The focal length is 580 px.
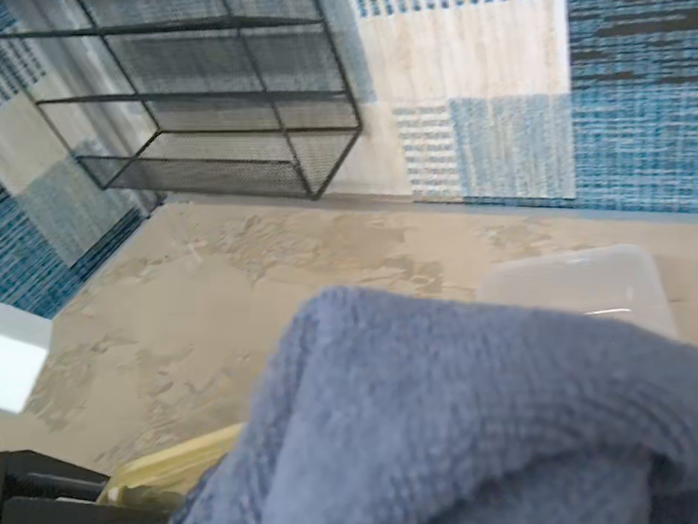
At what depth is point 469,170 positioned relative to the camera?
659mm

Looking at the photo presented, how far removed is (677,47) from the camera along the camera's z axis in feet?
1.590

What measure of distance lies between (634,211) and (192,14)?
0.531m

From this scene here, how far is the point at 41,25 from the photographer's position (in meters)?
0.799

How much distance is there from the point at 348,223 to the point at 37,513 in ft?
1.604

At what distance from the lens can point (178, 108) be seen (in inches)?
31.76

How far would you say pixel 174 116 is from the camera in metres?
0.817

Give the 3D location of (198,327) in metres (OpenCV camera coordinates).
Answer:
(-0.158, 0.070, 0.654)

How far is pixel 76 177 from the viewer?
880 millimetres

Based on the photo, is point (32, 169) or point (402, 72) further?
point (32, 169)

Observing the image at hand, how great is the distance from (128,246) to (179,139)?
15.0 cm

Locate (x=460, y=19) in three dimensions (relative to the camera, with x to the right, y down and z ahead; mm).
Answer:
(110, -213, 566)

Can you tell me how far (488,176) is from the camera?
65.3 centimetres

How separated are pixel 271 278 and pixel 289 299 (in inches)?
1.96

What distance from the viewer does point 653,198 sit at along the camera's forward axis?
571mm

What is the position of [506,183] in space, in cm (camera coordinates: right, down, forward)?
(18.1, -8.1, 64.5)

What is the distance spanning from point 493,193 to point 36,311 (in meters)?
0.621

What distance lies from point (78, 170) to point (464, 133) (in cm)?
55.4

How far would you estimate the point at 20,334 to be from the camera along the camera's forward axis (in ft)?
0.776
